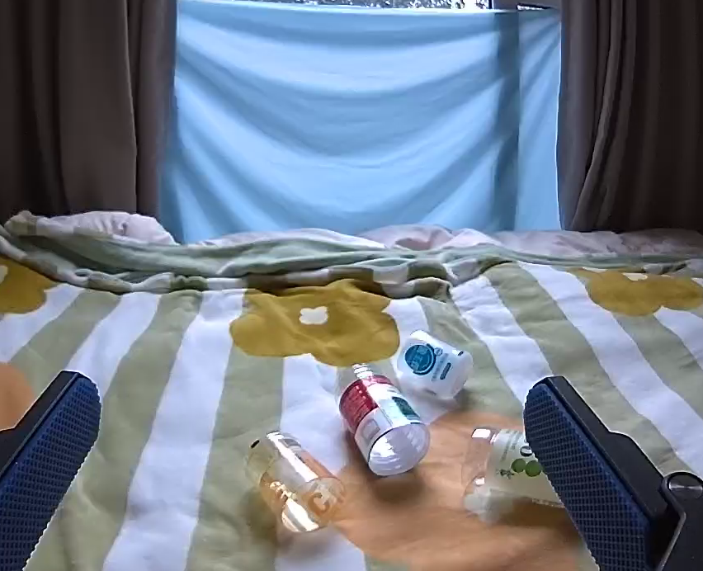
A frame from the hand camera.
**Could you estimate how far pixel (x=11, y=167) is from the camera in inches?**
around 38.4 inches

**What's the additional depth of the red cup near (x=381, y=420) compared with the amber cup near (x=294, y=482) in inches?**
around 2.9 inches

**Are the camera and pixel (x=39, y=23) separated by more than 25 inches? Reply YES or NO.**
YES

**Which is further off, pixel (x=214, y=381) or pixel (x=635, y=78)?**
pixel (x=635, y=78)

